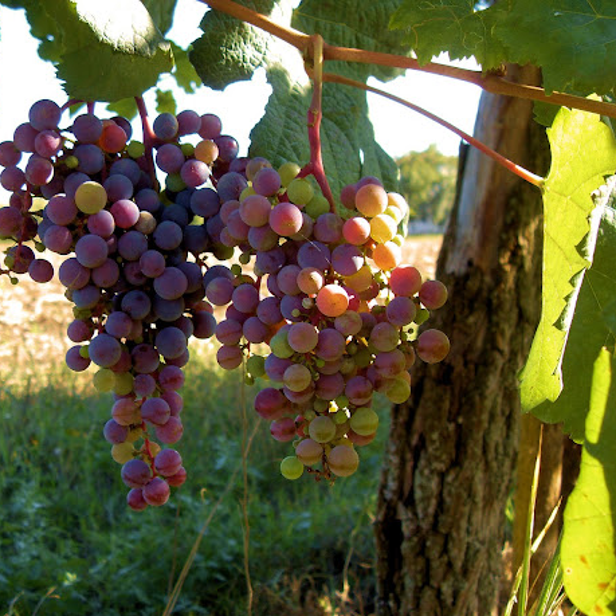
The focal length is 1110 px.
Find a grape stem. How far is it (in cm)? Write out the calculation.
Position in the image: (447, 125)
Edges: (326, 74), (544, 181)
Size in the image = √((544 − 326)² + (181 − 74)²) = 243 px
True size ≈ 11.4 cm
Depth = focal length × true size / size in the image = 1110 × 11.4 / 243 = 52.1 cm
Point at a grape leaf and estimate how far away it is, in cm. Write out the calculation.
Position in the image: (567, 240)
Edges: (537, 404), (588, 114)
Size in the image = √((588 − 537)² + (404 − 114)²) = 294 px
True size ≈ 13.6 cm
Depth = focal length × true size / size in the image = 1110 × 13.6 / 294 = 51.3 cm
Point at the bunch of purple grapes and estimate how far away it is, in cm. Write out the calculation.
Position in the image: (124, 261)
Edges: (95, 116), (164, 502)
Size in the image = √((164 − 95)² + (502 − 116)²) = 392 px
True size ≈ 18.3 cm
Depth = focal length × true size / size in the image = 1110 × 18.3 / 392 = 51.8 cm
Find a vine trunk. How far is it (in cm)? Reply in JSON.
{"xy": [465, 401], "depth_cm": 105.4}
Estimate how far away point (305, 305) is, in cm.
46.0
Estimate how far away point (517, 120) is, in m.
1.023
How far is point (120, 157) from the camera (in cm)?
53.1
